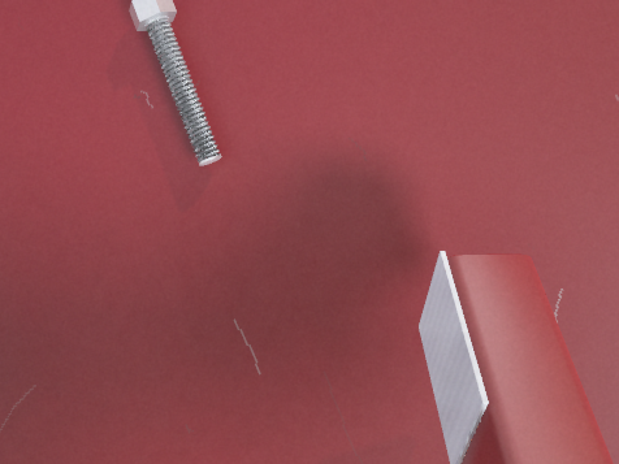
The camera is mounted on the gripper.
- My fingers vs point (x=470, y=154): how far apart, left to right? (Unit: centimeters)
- Around 5.4 cm right.
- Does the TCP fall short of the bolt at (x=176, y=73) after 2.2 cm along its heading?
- yes
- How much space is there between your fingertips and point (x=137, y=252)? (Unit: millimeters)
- About 37 mm straight-line.
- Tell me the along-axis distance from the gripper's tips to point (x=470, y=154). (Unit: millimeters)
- About 30 mm.
